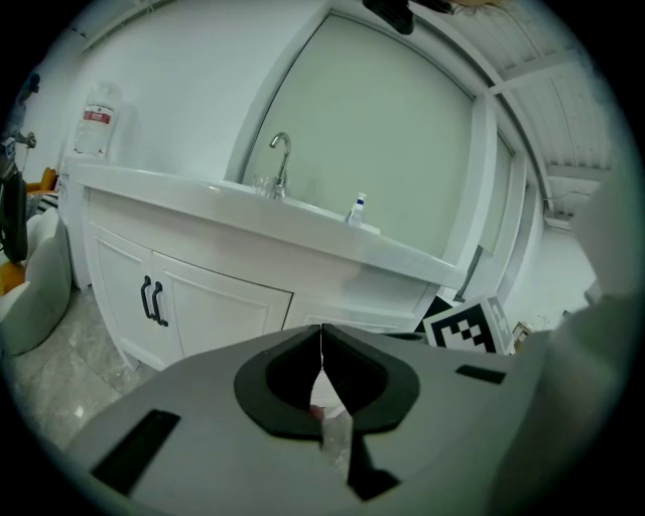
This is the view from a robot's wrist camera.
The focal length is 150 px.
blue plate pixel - Blue plate not found.
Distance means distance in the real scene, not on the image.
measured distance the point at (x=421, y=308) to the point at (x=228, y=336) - 445 millimeters.
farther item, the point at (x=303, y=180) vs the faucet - The point at (x=303, y=180).
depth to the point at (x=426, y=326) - 130 millimeters.
